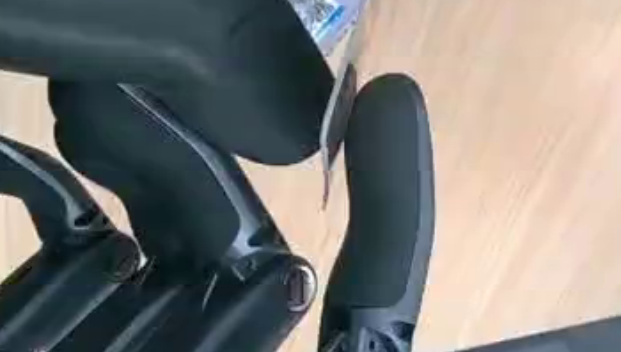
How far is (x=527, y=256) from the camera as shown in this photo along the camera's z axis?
46.1 centimetres

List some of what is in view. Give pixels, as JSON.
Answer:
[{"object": "card", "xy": [334, 120]}]

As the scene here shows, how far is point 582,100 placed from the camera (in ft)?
1.285

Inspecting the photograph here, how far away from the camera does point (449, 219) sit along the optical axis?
39.9cm

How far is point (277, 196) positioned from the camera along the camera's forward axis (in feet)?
1.084

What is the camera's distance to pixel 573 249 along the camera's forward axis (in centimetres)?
48.0

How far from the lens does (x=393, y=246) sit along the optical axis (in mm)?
130

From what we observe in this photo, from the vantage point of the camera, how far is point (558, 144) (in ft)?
1.331

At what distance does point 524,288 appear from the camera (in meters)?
0.484
